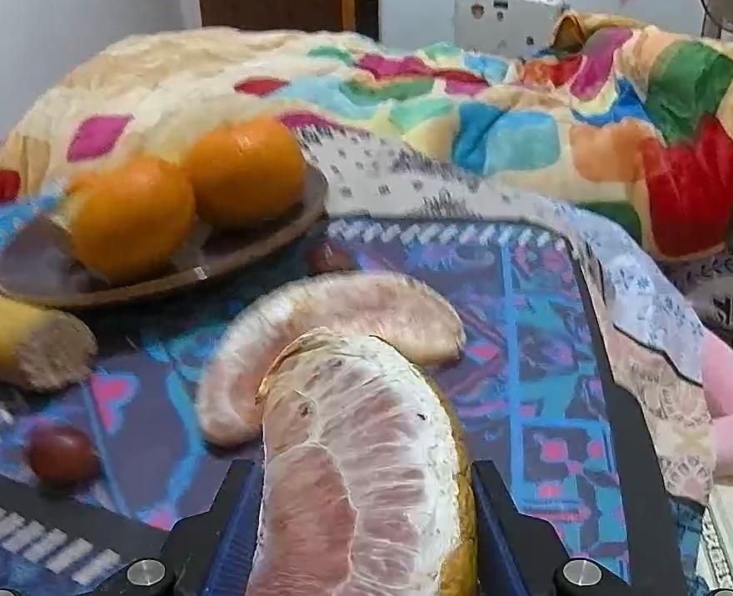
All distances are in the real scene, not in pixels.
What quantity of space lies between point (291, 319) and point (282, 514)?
0.09 meters

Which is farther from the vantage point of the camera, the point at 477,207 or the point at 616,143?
the point at 616,143

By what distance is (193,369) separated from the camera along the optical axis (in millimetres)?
189

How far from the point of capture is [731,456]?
0.31 metres

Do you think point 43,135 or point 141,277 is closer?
point 141,277

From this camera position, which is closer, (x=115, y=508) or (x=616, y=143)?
(x=115, y=508)

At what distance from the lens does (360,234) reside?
0.27m

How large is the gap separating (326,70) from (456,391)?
28.63 inches

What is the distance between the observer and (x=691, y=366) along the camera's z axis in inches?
15.83

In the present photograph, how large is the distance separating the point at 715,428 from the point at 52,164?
824 mm

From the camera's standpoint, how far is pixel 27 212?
0.34m

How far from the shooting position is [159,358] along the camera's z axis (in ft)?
0.64

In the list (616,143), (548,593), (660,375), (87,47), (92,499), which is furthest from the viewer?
(87,47)

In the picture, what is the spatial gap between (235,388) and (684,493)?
31.9cm

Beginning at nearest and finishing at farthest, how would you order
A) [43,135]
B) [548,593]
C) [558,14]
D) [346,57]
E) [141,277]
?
[548,593] → [141,277] → [43,135] → [346,57] → [558,14]

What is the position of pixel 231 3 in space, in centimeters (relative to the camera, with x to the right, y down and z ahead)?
(-71.4, -161.1, 240.3)

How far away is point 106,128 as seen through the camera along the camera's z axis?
0.59 m

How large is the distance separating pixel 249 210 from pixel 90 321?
0.09 meters

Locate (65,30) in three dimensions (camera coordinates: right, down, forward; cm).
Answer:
(-113.6, -106.4, 154.2)

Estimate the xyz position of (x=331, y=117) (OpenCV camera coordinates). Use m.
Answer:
(-0.035, -0.186, 0.506)

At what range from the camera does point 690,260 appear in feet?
1.56

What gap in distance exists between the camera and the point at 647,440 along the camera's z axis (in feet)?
0.53

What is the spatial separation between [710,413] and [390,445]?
1.303 feet
